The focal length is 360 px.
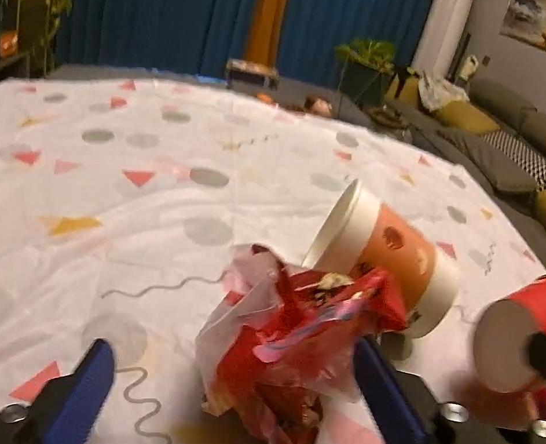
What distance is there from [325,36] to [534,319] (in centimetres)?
318.5

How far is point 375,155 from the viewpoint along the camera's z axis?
1.461 feet

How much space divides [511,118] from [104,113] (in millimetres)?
2593

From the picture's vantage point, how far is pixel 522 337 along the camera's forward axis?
0.137m

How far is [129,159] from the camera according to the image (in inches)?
10.82

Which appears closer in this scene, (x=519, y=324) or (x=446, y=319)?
(x=519, y=324)

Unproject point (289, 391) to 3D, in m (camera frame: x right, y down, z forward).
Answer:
(0.007, 0.055, 0.107)

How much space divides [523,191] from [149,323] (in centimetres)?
191.7

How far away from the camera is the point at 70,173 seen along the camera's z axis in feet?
0.778

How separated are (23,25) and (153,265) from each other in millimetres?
2171

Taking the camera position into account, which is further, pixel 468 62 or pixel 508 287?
pixel 468 62

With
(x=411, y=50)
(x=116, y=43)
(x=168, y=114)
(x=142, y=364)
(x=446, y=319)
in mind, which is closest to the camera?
(x=142, y=364)

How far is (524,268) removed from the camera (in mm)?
340

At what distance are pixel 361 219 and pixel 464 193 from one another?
1.227ft

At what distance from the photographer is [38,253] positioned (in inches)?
6.64

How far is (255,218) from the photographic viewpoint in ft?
0.826

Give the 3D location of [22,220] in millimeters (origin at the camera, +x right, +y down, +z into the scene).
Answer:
(-158, -4, 184)

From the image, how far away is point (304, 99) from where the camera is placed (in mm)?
1475

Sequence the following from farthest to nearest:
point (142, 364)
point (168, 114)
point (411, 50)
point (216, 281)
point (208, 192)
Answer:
point (411, 50)
point (168, 114)
point (208, 192)
point (216, 281)
point (142, 364)

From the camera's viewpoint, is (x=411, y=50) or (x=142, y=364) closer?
(x=142, y=364)

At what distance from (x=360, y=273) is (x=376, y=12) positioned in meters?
3.328

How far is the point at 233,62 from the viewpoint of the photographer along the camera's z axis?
5.223 ft

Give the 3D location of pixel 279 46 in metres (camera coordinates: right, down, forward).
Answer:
(0.092, -1.531, 2.815)
